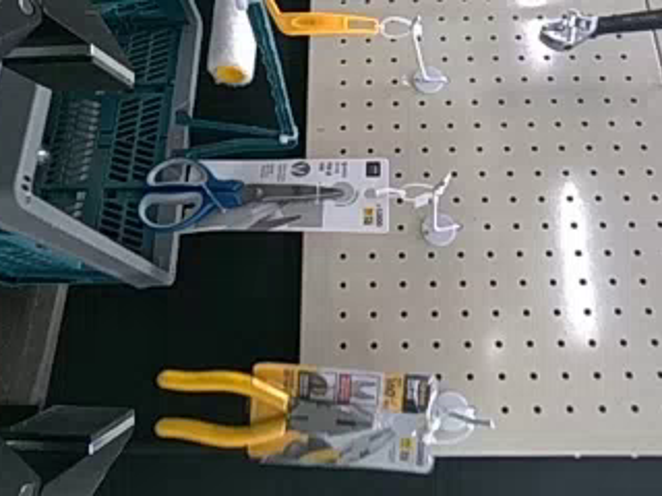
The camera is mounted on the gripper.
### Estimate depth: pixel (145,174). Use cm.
43.8

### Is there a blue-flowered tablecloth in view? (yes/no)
no

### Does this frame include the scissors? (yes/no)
yes

